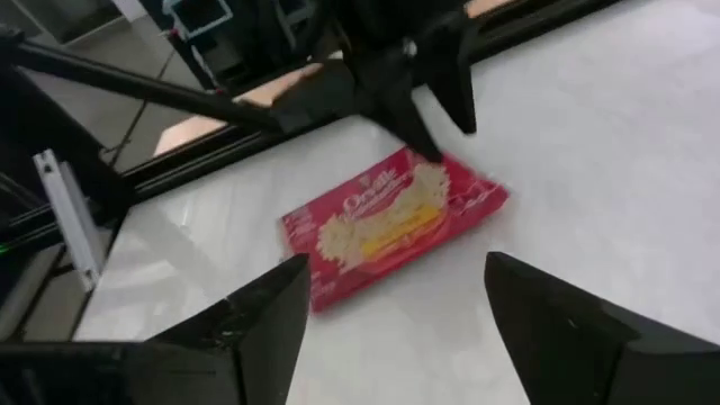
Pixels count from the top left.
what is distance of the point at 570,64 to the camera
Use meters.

roughly 0.328 meters

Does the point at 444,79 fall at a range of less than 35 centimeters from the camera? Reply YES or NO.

YES

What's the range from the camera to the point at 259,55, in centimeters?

roughly 243.1 centimeters

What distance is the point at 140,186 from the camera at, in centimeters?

roughly 44.9 centimeters

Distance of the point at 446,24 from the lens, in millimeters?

roughly 217 millimeters

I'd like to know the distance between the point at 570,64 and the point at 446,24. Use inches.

roughly 7.1 inches

